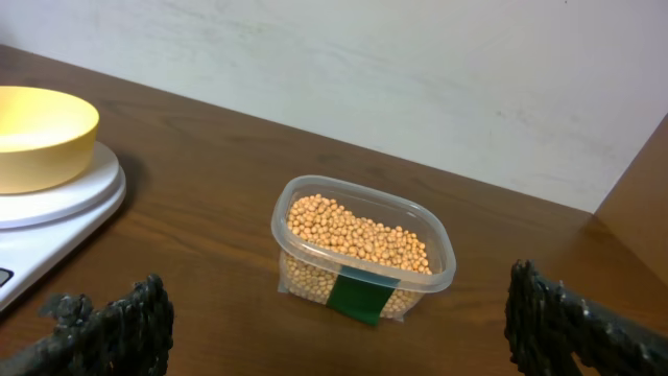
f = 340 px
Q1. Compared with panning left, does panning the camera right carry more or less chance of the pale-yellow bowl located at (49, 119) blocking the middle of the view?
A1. less

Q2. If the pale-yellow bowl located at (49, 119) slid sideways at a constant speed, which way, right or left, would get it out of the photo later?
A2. right

